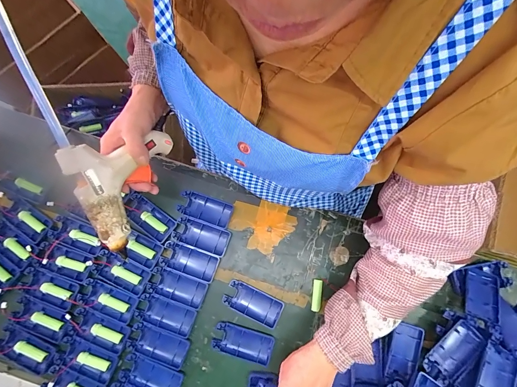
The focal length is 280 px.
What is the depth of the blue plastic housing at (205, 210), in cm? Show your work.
Edges: (181, 194), (232, 212)
Real size ≈ 9.4 cm
Size in pixels = √((232 − 181)² + (212 − 194)²) = 54 px
Distance from the camera = focal length × real size ÷ size in pixels = 280 × 9.4 ÷ 54 = 48.7 cm
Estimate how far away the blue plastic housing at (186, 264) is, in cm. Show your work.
Edges: (162, 251), (215, 271)
Real size ≈ 9.5 cm
Size in pixels = √((215 − 162)² + (271 − 251)²) = 57 px
Distance from the camera = focal length × real size ÷ size in pixels = 280 × 9.5 ÷ 57 = 46.7 cm
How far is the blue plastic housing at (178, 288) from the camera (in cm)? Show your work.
Edges: (151, 277), (204, 297)
Real size ≈ 9.3 cm
Size in pixels = √((204 − 151)² + (297 − 277)²) = 57 px
Distance from the camera = focal length × real size ÷ size in pixels = 280 × 9.3 ÷ 57 = 45.7 cm
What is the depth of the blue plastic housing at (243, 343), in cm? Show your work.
Edges: (213, 338), (270, 356)
Real size ≈ 9.7 cm
Size in pixels = √((270 − 213)² + (356 − 338)²) = 60 px
Distance from the camera = focal length × real size ÷ size in pixels = 280 × 9.7 ÷ 60 = 45.3 cm
